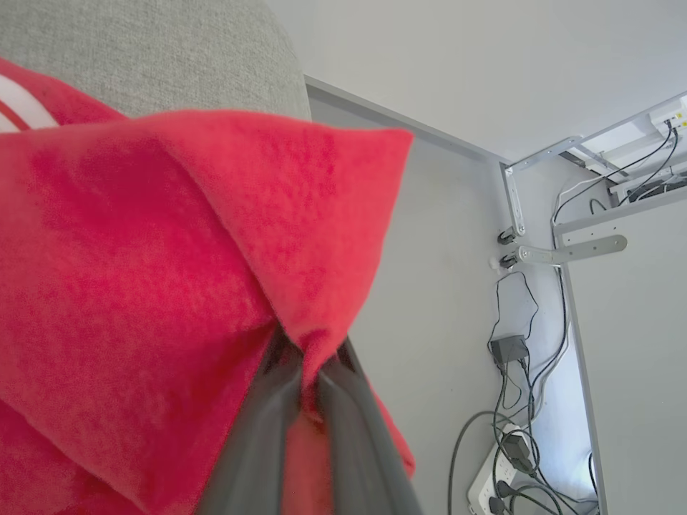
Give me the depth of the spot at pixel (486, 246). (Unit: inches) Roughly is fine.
28
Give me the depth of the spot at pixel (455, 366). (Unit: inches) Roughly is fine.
23
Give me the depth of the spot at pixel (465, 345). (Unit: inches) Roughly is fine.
24
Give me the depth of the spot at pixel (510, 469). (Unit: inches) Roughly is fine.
23
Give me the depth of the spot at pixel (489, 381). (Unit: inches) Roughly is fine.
24
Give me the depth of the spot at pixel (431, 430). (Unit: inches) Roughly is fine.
20
